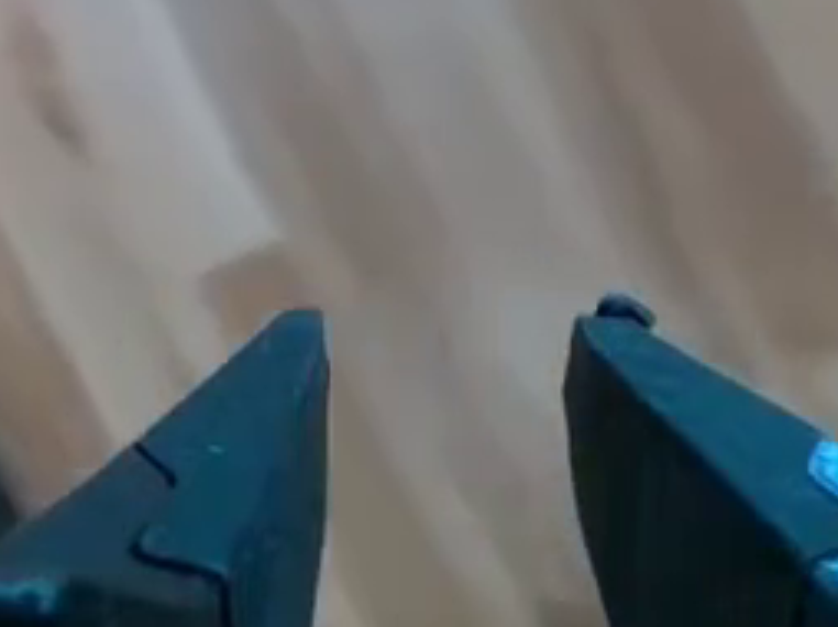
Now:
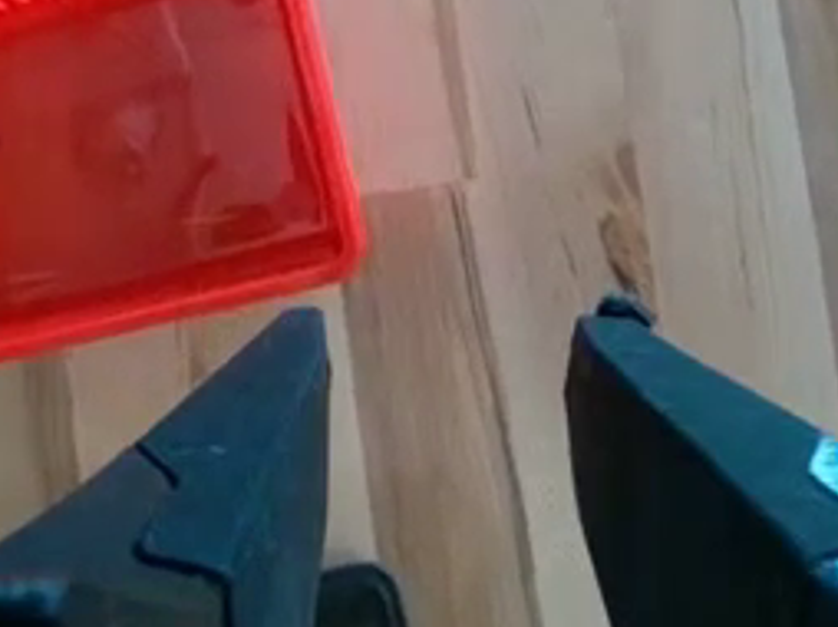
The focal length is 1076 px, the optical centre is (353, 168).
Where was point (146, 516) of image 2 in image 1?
on the gripper
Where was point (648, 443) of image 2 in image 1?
on the gripper
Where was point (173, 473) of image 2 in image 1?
on the gripper
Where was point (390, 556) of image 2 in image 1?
out of view
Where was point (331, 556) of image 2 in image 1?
out of view
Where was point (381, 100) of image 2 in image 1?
out of view
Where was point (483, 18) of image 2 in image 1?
out of view
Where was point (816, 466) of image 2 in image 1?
on the gripper
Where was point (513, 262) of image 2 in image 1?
out of view
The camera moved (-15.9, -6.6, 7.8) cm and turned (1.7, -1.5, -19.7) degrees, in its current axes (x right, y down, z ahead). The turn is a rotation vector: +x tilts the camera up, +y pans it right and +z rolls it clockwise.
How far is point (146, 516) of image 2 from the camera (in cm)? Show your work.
Same point in image 1: it moves with the camera, so can't triangulate
Estimated depth: about 6.3 cm
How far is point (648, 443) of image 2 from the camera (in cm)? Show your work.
Same point in image 1: it moves with the camera, so can't triangulate
Estimated depth: about 8.2 cm
